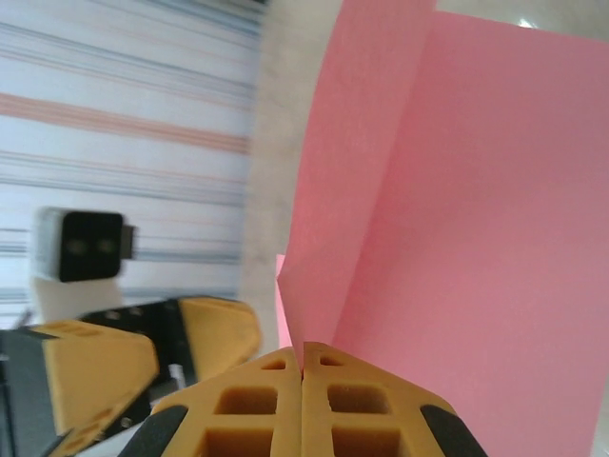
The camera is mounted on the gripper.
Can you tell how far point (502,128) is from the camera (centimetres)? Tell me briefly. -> Around 14.3 cm.
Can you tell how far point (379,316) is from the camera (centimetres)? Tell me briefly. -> Around 14.3 cm.
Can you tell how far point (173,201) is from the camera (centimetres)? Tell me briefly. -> Around 67.4 cm.
